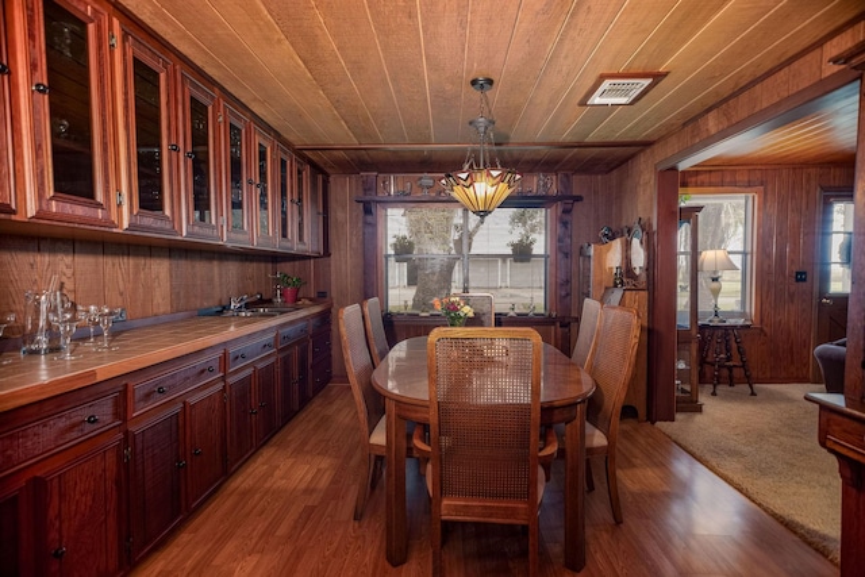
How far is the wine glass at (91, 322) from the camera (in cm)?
199.8
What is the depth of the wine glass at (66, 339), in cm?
177.9
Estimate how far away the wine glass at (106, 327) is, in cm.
198.3
